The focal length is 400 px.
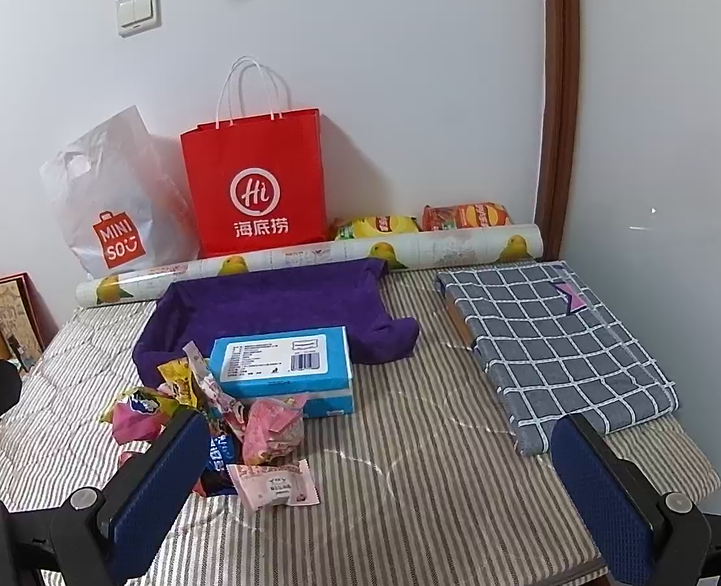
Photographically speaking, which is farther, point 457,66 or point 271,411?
point 457,66

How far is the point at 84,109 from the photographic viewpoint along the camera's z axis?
602 mm

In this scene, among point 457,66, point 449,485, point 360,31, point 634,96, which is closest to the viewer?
point 449,485

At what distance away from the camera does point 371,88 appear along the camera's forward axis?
670mm

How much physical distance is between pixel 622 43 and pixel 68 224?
3.352 feet

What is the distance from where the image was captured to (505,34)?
0.623 meters

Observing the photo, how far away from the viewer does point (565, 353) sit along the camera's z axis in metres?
0.448

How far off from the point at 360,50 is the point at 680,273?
64.8cm

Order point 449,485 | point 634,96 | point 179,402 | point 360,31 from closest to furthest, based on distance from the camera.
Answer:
1. point 449,485
2. point 179,402
3. point 634,96
4. point 360,31

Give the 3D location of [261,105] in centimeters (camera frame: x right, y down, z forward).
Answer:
(-18.4, -34.3, 66.5)

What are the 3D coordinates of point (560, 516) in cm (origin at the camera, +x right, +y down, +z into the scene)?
(17.7, 20.1, 28.6)

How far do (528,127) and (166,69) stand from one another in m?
0.728

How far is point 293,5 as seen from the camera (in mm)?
569

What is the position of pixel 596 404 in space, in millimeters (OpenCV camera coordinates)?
(255, 121, 369)

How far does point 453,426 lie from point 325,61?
62.6 centimetres

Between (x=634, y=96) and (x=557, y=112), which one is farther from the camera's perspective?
(x=557, y=112)

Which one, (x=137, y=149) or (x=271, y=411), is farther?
(x=137, y=149)

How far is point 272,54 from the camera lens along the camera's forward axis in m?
0.616

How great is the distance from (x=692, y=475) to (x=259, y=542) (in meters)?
0.441

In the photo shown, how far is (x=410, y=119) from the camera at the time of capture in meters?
0.708

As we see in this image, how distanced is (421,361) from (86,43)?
2.766ft

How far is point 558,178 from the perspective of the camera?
29.30 inches

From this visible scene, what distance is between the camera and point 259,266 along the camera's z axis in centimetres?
64.5
